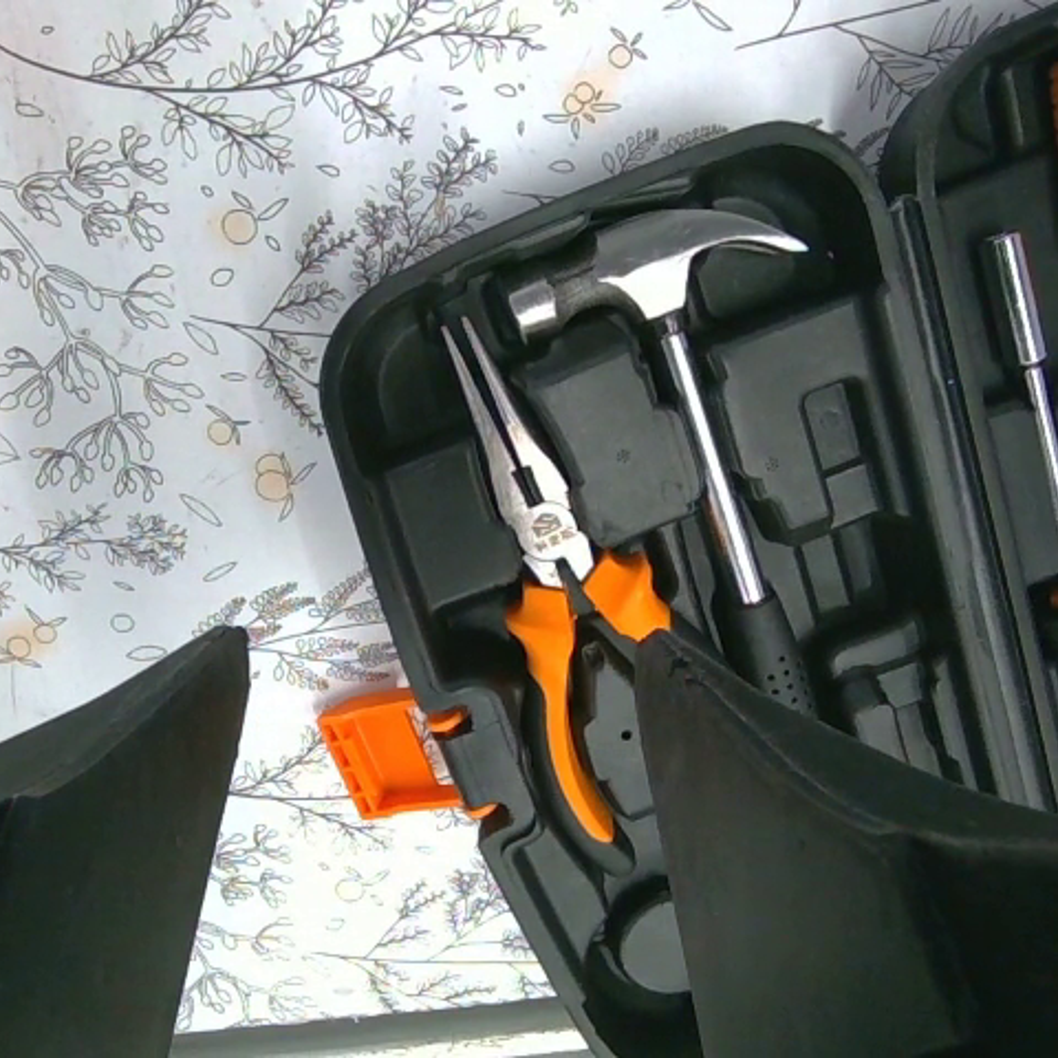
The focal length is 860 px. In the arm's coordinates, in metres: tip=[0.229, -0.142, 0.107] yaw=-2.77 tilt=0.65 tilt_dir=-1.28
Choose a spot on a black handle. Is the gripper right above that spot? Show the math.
Black handle: at (759, 644)
Spot straight below the gripper: (425, 552)
Offset right in the image ~ 0.092 m
Offset up in the image ~ -0.029 m
Image right, in the arm's axes = (cos(yaw), sin(yaw)) = (cos(-2.77), sin(-2.77)) = (-0.932, -0.363)
Image up, in the arm's axes = (-sin(yaw), cos(yaw)) = (0.363, -0.932)
Move = offset right * image right + offset up * image up = 0.092 * (-0.932, -0.363) + (-0.029) * (0.363, -0.932) = (-0.096, -0.006) m
Goal = tip + move = (0.229, -0.142) + (-0.096, -0.006) = (0.133, -0.148) m
Distance to move = sqrt((-0.096)**2 + (-0.006)**2) = 0.096 m
Lined up (within 0.02 m)? 0.096 >= 0.02, so no
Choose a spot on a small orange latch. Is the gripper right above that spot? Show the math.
Small orange latch: at (369, 732)
Spot straight below the gripper: (425, 552)
Offset right in the image ~ -0.016 m
Offset up in the image ~ -0.061 m
Image right, in the arm's axes = (cos(yaw), sin(yaw)) = (cos(-2.77), sin(-2.77)) = (-0.932, -0.363)
Image up, in the arm's axes = (-sin(yaw), cos(yaw)) = (0.363, -0.932)
Move = offset right * image right + offset up * image up = -0.016 * (-0.932, -0.363) + (-0.061) * (0.363, -0.932) = (-0.007, 0.063) m
Goal = tip + move = (0.229, -0.142) + (-0.007, 0.063) = (0.222, -0.079) m
Distance to move = sqrt((-0.007)**2 + 0.063**2) = 0.063 m
Lined up (within 0.02 m)? 0.063 >= 0.02, so no
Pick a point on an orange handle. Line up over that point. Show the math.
Orange handle: at (618, 585)
Spot straight below the gripper: (425, 552)
Offset right in the image ~ 0.050 m
Offset up in the image ~ -0.010 m
Image right, in the arm's axes = (cos(yaw), sin(yaw)) = (cos(-2.77), sin(-2.77)) = (-0.932, -0.363)
Image up, in the arm's axes = (-sin(yaw), cos(yaw)) = (0.363, -0.932)
Move = offset right * image right + offset up * image up = 0.050 * (-0.932, -0.363) + (-0.010) * (0.363, -0.932) = (-0.050, -0.009) m
Goal = tip + move = (0.229, -0.142) + (-0.050, -0.009) = (0.179, -0.151) m
Distance to move = sqrt((-0.050)**2 + (-0.009)**2) = 0.051 m
Already lined up (within 0.02 m)? 0.051 >= 0.02, so no
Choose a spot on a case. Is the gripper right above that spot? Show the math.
Case: at (878, 430)
Spot straight below the gripper: (425, 552)
Offset right in the image ~ 0.116 m
Offset up in the image ~ 0.030 m
Image right, in the arm's axes = (cos(yaw), sin(yaw)) = (cos(-2.77), sin(-2.77)) = (-0.932, -0.363)
Image up, in the arm's axes = (-sin(yaw), cos(yaw)) = (0.363, -0.932)
Move = offset right * image right + offset up * image up = 0.116 * (-0.932, -0.363) + 0.030 * (0.363, -0.932) = (-0.097, -0.070) m
Goal = tip + move = (0.229, -0.142) + (-0.097, -0.070) = (0.132, -0.212) m
Distance to move = sqrt((-0.097)**2 + (-0.070)**2) = 0.120 m
Lined up (within 0.02 m)? 0.120 >= 0.02, so no
